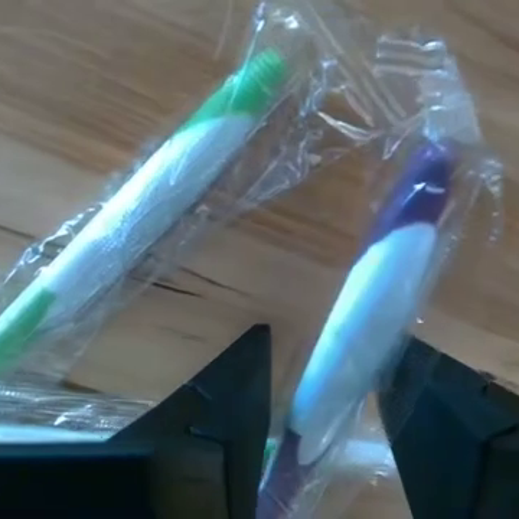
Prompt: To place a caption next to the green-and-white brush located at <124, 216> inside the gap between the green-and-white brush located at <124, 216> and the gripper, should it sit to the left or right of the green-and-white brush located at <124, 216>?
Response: right

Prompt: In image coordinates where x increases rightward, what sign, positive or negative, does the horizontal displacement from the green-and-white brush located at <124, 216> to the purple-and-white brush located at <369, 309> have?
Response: positive

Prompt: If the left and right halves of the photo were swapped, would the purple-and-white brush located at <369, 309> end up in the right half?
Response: no

